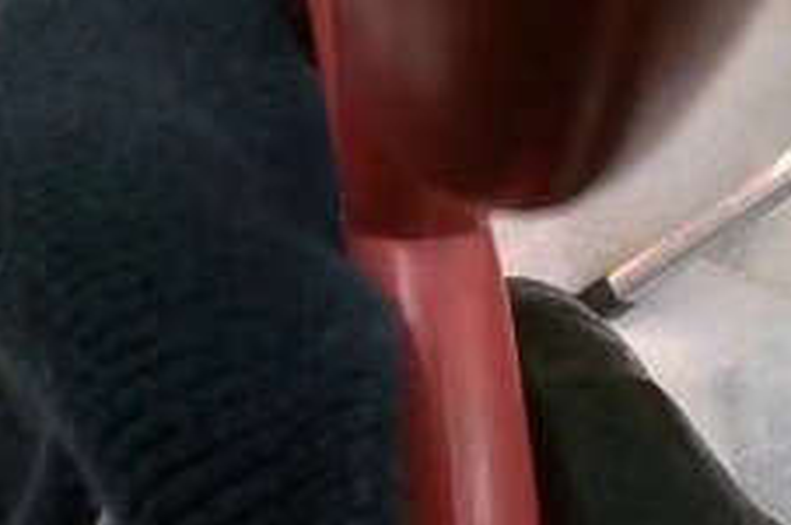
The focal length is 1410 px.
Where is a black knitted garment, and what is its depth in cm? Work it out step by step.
Pixel: (134, 194)
Edges: (50, 418), (394, 322)
Apparent size = sqrt((394 - 50)^2 + (418 - 322)^2) = 357 px
Actual size ≈ 1.7 cm
Depth = focal length * actual size / apparent size = 1410 * 1.7 / 357 = 6.7 cm
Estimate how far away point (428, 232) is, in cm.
7.2
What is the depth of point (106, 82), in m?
0.081
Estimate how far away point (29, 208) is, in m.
0.073
